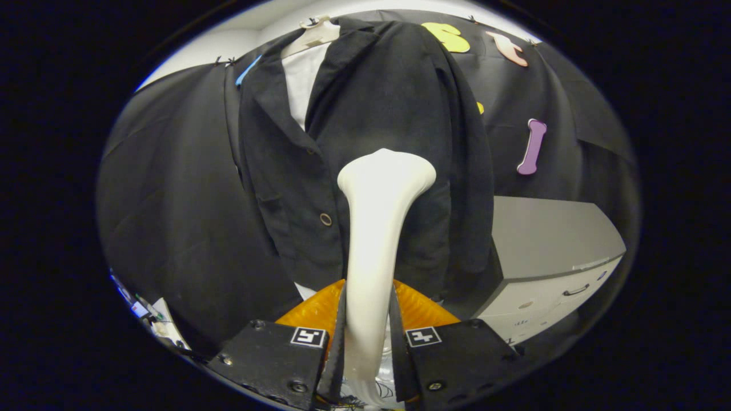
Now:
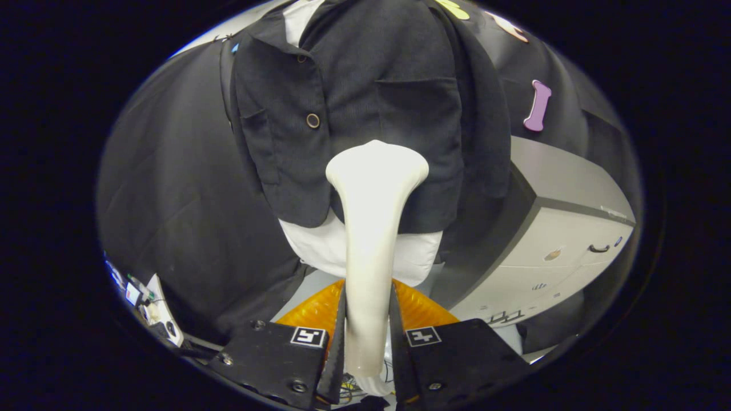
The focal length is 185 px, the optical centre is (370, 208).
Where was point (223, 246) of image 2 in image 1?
[230, 284]
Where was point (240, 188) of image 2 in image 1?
[247, 232]
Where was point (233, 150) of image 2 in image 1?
[241, 194]
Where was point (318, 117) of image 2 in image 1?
[332, 215]
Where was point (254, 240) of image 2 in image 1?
[261, 280]
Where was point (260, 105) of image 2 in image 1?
[273, 187]
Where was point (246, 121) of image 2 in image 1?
[262, 199]
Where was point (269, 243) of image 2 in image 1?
[275, 283]
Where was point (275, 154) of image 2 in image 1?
[293, 236]
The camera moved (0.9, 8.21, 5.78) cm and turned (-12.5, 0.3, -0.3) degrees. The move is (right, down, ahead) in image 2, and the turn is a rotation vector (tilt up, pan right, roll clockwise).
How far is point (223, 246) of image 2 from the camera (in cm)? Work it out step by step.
In image 1: (230, 284)
Lens distortion: too large to triangulate
Depth by eye: about 74.2 cm
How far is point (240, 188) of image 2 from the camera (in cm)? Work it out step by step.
In image 1: (247, 232)
Lens distortion: too large to triangulate
Depth by eye: about 80.3 cm
